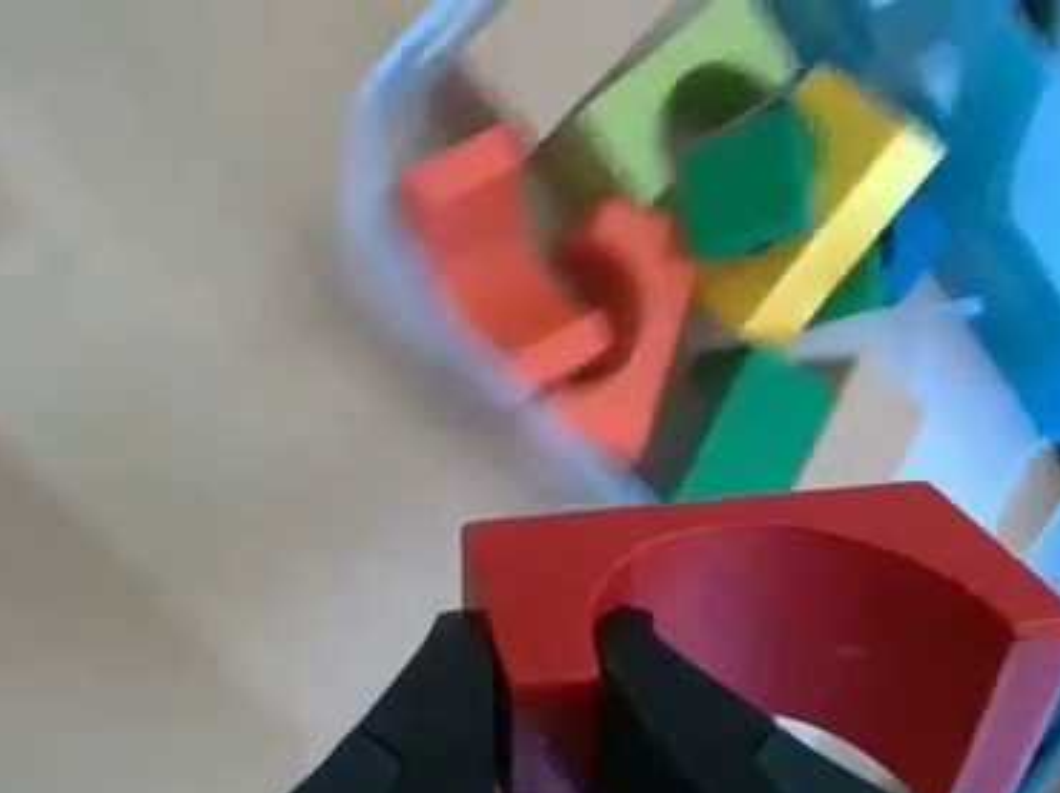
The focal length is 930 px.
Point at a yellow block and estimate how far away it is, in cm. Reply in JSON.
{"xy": [763, 290], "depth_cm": 23.3}
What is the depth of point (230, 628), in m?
0.245
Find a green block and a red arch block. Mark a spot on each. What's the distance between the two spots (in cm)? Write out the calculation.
Green block: at (743, 167), depth: about 22.3 cm
Red arch block: at (843, 599), depth: about 11.1 cm
Gap in the image plane: about 9.6 cm
Depth gap = 22.3 - 11.1 = 11.2 cm
Distance = sqrt(gap in the image plane^2 + depth gap^2) = sqrt(9.6^2 + 11.2^2) = 14.8 cm
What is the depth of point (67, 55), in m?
0.226
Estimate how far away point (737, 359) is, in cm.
24.6
